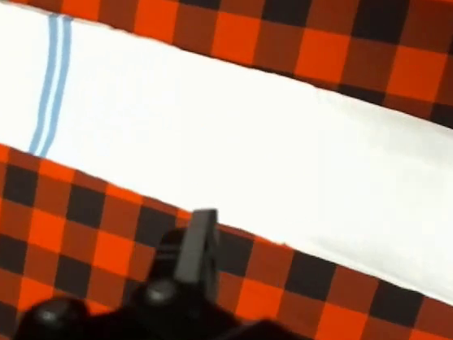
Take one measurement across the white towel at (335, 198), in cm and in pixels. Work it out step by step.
Real size ≈ 14.7 cm
Edges: (316, 254), (370, 104)
Size in the image = √((370 - 316)² + (254 - 104)²) = 159 px
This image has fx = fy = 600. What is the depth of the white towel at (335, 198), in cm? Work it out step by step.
Distance from the camera = focal length × real size / size in the image = 600 × 14.7 / 159 = 55.5 cm
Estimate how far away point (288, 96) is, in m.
0.534
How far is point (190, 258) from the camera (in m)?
0.131
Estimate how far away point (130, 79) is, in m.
0.581
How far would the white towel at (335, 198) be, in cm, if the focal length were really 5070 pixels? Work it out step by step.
Distance from the camera = focal length × real size / size in the image = 5070 × 14.7 / 159 = 468.7 cm
